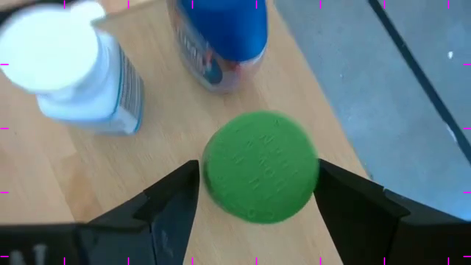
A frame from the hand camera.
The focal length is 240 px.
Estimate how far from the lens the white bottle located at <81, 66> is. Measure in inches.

3.9 in

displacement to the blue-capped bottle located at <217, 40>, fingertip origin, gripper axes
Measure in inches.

left 0.8 in, up 2.2 in and forward 1.3 in

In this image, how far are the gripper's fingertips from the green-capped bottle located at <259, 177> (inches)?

0.9 in

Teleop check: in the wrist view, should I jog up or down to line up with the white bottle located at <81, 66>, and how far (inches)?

up 1.8 in

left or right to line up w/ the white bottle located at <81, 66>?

left

